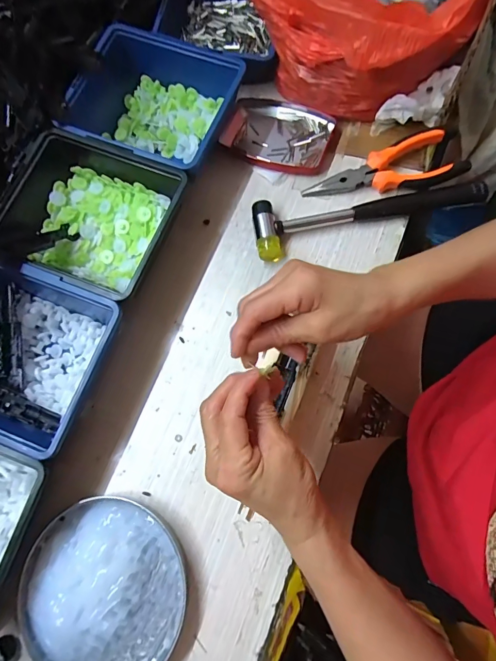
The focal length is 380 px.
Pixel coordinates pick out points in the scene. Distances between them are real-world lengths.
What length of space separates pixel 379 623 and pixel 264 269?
0.308 meters

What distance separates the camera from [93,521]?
339 millimetres

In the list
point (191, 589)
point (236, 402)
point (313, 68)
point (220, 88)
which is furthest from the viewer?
point (220, 88)

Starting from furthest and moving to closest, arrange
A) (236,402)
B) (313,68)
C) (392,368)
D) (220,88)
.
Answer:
1. (392,368)
2. (220,88)
3. (313,68)
4. (236,402)

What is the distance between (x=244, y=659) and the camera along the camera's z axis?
1.011 feet

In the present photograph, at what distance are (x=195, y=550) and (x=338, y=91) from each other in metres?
0.471

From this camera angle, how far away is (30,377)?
1.268ft

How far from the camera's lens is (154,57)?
0.437m

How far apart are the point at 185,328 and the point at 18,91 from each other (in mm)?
295

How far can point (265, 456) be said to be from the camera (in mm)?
246

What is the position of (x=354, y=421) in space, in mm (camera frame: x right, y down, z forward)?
(234, 200, 843)

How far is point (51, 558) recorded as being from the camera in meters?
0.334

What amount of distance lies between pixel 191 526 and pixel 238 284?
9.27 inches

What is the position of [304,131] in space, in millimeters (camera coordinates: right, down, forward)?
(65, -227, 439)

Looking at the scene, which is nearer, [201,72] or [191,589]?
[191,589]

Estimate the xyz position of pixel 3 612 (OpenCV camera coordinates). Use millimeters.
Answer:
(-222, 256, 349)

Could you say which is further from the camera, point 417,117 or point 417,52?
point 417,117

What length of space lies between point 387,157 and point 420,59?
0.086 meters

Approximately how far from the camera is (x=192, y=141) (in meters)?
0.439

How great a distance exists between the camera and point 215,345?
38.4cm

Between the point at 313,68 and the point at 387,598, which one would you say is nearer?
the point at 387,598

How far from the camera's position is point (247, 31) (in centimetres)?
46.0

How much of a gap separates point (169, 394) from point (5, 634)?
0.805ft
